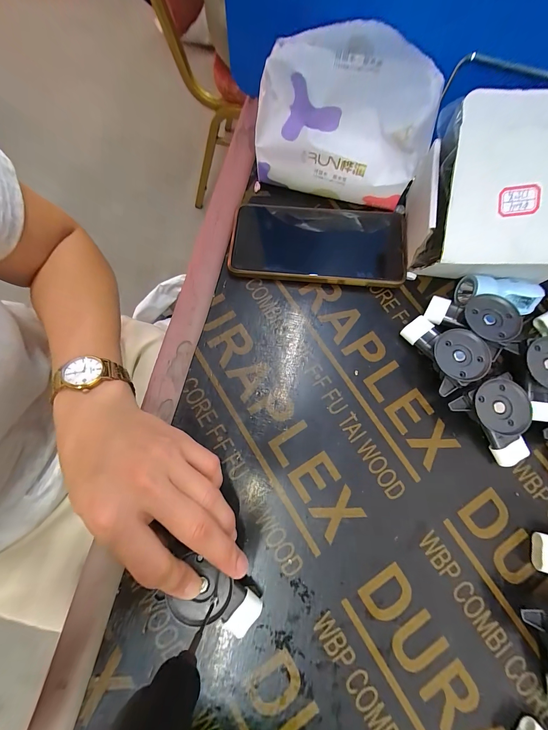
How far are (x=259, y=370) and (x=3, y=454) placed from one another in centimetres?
24.7

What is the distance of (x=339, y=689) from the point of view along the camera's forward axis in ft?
0.608

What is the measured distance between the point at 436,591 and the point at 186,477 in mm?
202

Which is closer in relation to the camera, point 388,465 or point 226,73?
point 388,465

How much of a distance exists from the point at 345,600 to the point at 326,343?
0.651 ft

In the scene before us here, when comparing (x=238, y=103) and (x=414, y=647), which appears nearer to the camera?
(x=414, y=647)

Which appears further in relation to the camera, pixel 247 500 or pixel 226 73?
pixel 226 73

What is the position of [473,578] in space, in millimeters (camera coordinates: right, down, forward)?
(149, 160, 202)

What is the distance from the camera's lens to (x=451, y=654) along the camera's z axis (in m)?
0.191

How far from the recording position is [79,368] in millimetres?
200

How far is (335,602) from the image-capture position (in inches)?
7.81

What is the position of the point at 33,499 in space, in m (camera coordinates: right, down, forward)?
(-0.269, 0.150, 0.302)

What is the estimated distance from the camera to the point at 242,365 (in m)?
0.240

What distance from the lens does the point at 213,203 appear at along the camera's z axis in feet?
1.031

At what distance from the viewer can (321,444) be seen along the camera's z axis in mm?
224

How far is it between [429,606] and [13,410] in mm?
369

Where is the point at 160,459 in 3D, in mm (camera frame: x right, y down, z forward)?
(-72, 60, 171)

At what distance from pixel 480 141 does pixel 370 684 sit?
380 mm

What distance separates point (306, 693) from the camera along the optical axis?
0.184 meters

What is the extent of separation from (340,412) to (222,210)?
251 millimetres

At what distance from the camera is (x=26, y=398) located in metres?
0.251
